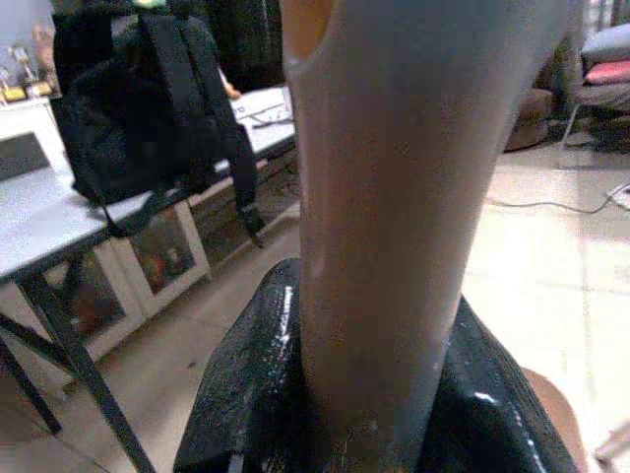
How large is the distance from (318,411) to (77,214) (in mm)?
703

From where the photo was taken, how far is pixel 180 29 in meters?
0.58

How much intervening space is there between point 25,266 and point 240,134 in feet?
1.17

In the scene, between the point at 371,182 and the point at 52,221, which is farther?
the point at 52,221

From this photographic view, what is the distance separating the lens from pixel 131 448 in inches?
28.33

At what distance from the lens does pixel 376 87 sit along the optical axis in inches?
2.09

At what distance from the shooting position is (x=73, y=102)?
1.999 feet

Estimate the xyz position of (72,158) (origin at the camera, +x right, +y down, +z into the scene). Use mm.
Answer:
(-385, -120, 629)

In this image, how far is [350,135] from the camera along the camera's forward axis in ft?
0.19

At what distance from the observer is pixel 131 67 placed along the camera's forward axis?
0.58m

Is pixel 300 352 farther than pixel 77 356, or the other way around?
pixel 77 356

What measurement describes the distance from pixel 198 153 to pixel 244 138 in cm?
8.6

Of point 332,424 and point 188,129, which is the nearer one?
point 332,424

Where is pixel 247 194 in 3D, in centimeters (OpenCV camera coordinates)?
(-12.1, -6.9, 69.2)

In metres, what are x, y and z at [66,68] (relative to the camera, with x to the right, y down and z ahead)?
(-0.387, -0.256, 0.617)

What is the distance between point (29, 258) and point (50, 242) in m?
0.04

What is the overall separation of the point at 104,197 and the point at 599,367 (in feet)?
3.73

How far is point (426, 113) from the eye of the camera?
0.05m

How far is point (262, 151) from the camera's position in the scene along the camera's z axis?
0.84 m

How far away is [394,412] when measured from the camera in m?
0.06

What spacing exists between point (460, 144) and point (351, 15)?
0.02m
